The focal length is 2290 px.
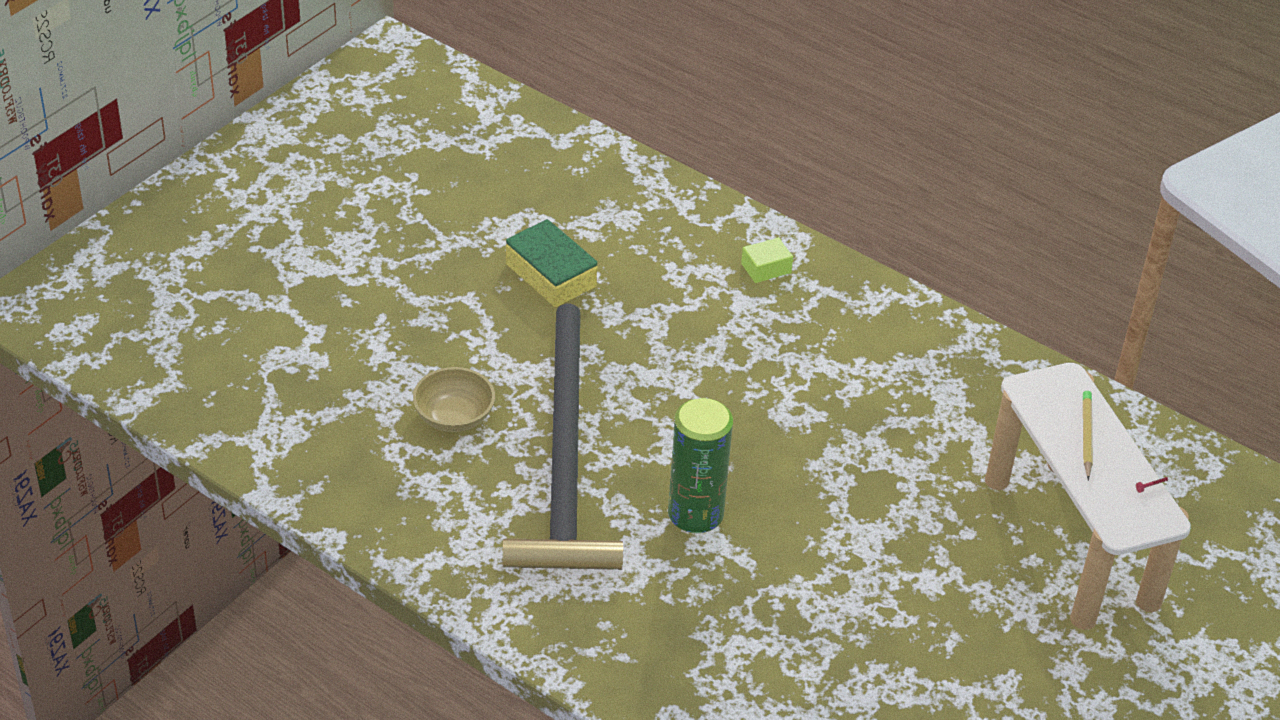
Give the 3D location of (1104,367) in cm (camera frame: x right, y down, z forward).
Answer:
(69.5, 1.1, 341.9)

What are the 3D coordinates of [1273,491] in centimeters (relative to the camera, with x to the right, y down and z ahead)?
(61.3, 12.7, 221.3)

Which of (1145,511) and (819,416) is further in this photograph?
(819,416)

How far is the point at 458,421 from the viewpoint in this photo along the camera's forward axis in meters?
2.23

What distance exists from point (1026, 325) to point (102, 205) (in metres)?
1.56

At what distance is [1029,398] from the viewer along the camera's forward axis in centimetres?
211.9

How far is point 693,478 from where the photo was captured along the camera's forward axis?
208.8cm

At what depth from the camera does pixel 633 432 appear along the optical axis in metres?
2.24

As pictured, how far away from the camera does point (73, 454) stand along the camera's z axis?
259.6 centimetres

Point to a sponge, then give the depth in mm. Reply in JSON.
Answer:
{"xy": [551, 262], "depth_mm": 2356}

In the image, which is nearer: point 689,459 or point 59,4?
point 689,459

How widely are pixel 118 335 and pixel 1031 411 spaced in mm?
911

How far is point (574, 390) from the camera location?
2.24 meters

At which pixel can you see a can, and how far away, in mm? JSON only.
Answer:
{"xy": [699, 465], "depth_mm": 2074}

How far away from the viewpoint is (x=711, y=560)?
212.1cm

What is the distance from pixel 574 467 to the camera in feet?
7.12

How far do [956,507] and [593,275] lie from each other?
1.501 feet

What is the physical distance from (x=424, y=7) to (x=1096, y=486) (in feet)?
7.33
